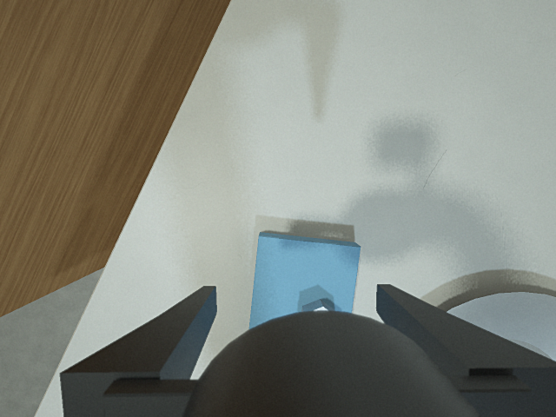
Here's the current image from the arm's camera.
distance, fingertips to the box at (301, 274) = 4.5 inches
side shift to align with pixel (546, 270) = 10.5 inches right
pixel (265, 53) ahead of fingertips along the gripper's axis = 5.3 inches
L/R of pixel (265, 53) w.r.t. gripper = left
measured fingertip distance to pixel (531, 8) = 13.8 inches
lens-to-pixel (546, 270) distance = 11.2 inches
